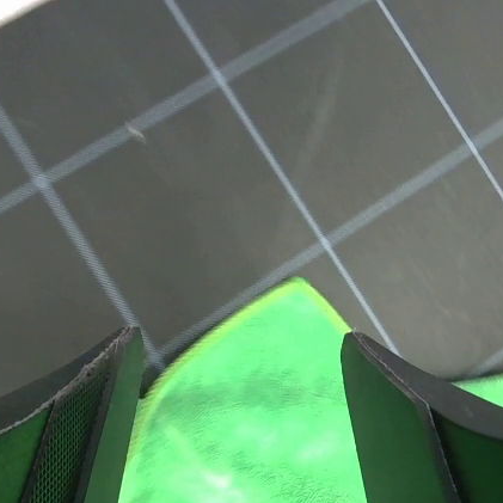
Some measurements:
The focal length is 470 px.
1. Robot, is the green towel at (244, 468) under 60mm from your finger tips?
no
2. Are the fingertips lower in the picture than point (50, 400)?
no
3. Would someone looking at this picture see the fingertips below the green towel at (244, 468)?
no
